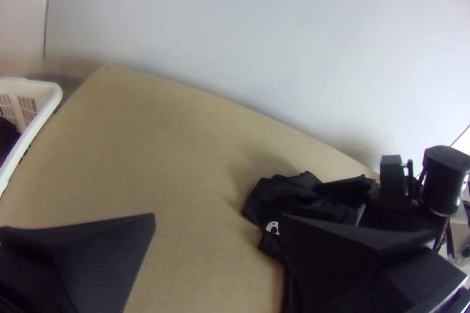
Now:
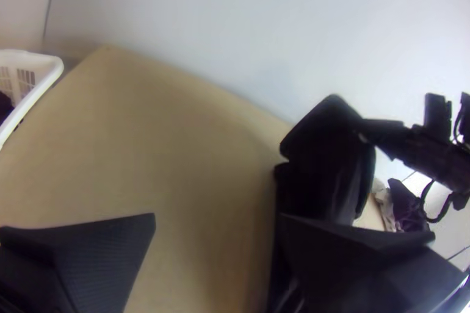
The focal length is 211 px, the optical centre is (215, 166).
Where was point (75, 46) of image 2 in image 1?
[76, 65]
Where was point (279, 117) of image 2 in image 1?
[290, 121]
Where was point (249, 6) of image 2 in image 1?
[248, 9]
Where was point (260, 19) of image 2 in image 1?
[260, 22]
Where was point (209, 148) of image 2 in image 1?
[218, 166]
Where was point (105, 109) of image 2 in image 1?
[108, 134]
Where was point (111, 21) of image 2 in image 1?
[109, 37]
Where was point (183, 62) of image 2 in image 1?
[187, 73]
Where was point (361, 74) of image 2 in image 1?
[369, 69]
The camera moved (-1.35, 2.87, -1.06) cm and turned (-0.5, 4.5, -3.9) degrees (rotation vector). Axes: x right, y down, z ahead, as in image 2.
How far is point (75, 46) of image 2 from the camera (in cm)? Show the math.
Match in image 1: (76, 65)
Lens distortion: too large to triangulate
Estimated depth ≈ 53.7 cm
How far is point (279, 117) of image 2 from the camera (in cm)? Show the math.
Match in image 1: (290, 121)
Lens distortion: small
With the camera's turn undone = (290, 121) rotated by (0.5, -4.5, 3.9) degrees = (275, 125)
Shift in y = 125 − 117 = 8 px, too small to triangulate
Estimated depth ≈ 72.0 cm
